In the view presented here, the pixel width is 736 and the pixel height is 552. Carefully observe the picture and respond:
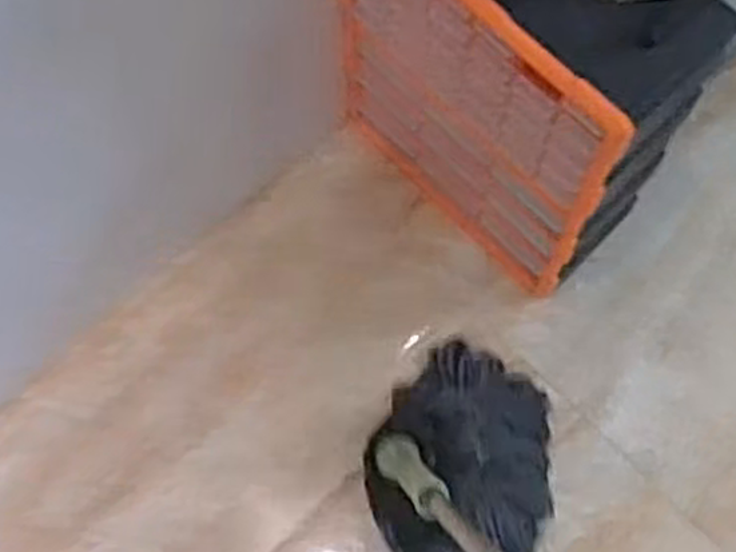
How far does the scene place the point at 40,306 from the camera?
49.70 inches

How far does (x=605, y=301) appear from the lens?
1306 mm

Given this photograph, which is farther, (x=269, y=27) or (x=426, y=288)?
(x=426, y=288)

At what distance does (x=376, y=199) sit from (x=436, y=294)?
0.154 metres

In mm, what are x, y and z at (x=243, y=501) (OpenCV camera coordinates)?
(-147, 271, 1232)

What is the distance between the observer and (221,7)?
45.00 inches

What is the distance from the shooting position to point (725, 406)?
4.245 ft

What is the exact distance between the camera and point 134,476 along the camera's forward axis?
1253mm

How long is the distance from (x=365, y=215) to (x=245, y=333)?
0.225m

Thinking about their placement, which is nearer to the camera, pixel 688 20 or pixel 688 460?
pixel 688 20

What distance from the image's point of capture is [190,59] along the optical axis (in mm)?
1172

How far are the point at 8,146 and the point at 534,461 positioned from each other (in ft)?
2.260

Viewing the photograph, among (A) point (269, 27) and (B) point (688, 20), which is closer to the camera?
(B) point (688, 20)

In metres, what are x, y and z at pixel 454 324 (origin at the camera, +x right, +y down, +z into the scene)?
(0.116, 0.063, 1.323)

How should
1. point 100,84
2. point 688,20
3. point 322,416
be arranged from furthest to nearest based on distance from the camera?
point 322,416 > point 100,84 > point 688,20

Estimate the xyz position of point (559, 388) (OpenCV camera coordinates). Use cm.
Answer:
(24.6, 14.5, 127.7)

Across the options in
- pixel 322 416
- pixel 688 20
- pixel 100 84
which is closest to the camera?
pixel 688 20

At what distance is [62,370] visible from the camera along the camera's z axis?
1.310m

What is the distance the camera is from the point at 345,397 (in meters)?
1.250

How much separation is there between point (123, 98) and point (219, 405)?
0.386 metres

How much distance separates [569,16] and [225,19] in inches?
16.92

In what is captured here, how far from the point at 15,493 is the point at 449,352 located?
0.550 m

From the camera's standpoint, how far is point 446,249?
1.335 m
